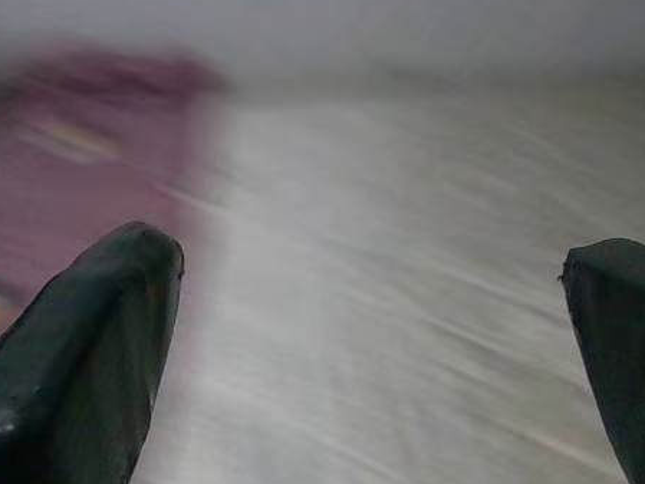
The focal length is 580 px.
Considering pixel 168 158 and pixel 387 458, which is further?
pixel 168 158

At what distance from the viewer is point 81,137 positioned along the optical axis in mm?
1080

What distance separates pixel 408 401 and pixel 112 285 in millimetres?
513

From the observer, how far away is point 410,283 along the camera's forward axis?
717mm

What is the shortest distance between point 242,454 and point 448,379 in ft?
0.691

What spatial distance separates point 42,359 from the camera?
0.062 meters

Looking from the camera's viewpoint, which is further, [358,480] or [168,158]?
[168,158]

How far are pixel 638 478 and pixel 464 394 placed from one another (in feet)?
1.638

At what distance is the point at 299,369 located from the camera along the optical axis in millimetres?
596

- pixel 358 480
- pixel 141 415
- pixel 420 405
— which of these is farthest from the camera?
pixel 420 405

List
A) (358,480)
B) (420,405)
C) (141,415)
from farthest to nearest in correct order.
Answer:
(420,405) → (358,480) → (141,415)

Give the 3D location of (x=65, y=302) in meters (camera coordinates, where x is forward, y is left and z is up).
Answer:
(0.071, 0.031, -0.007)

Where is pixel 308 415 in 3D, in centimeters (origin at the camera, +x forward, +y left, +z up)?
(54.4, 1.3, -16.1)

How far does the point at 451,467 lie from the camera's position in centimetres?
49.1

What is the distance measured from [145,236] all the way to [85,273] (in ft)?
0.051

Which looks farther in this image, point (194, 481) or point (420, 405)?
point (420, 405)

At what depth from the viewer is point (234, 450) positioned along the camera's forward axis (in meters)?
0.514

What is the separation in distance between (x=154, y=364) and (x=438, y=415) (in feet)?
1.597

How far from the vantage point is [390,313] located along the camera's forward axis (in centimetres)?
66.8

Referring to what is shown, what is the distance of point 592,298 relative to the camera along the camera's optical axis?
0.093m

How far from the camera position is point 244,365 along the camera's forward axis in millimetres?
605

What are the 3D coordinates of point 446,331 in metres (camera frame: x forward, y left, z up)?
(0.639, -0.136, -0.097)

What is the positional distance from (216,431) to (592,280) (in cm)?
49.0
